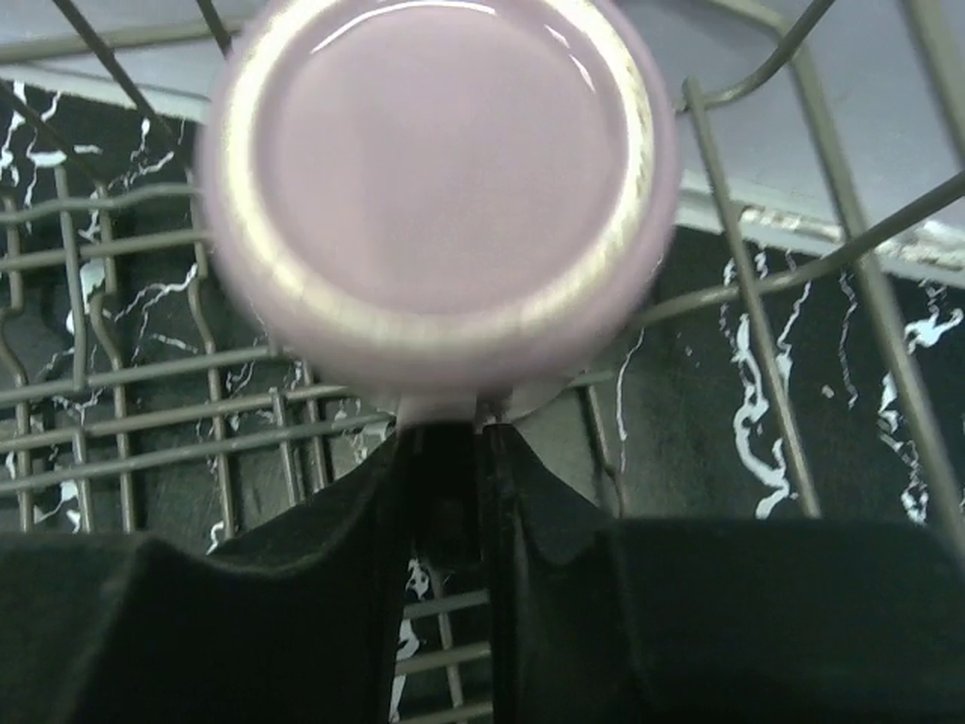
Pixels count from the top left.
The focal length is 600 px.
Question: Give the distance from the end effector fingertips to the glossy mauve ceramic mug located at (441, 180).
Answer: About 7 centimetres.

